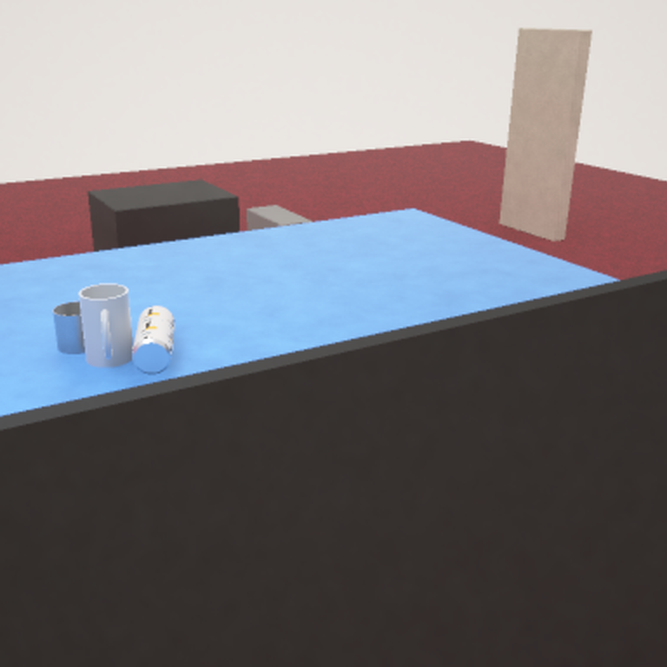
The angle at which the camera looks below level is 22°.
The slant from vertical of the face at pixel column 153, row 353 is 1°.
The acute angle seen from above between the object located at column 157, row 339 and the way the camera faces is 9°.
